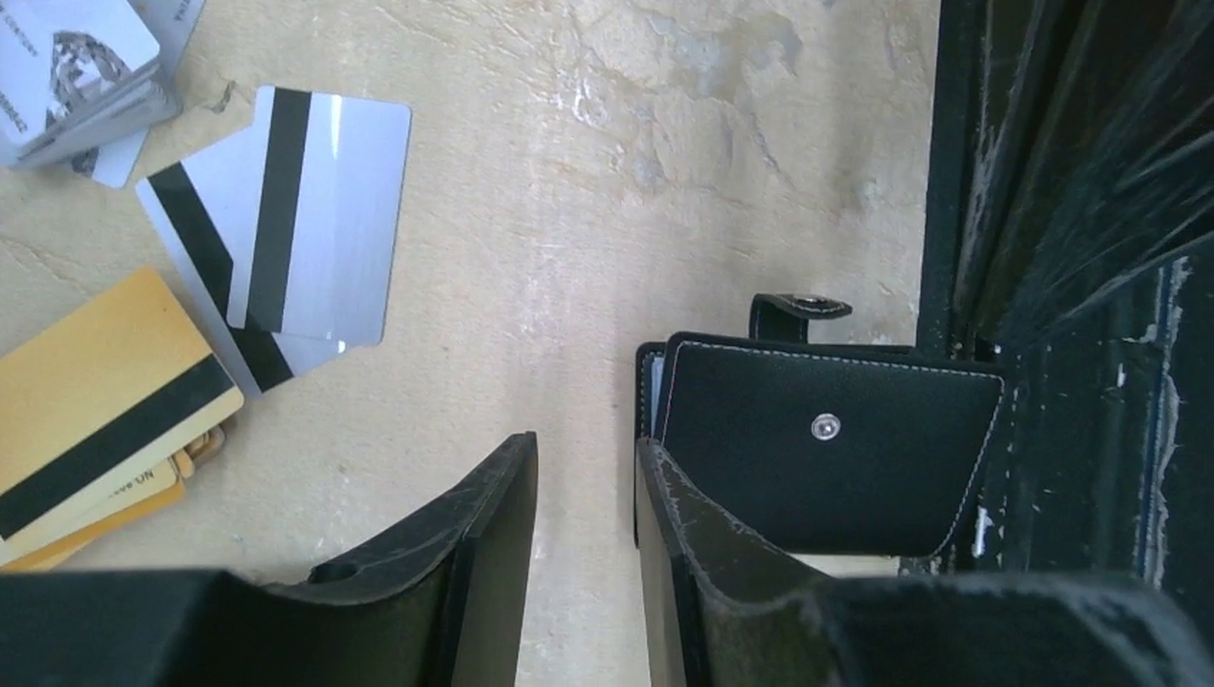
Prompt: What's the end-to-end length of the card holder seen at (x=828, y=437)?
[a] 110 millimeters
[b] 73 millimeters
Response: a

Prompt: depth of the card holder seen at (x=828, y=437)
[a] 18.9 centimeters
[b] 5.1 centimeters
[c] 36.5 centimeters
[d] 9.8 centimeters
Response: a

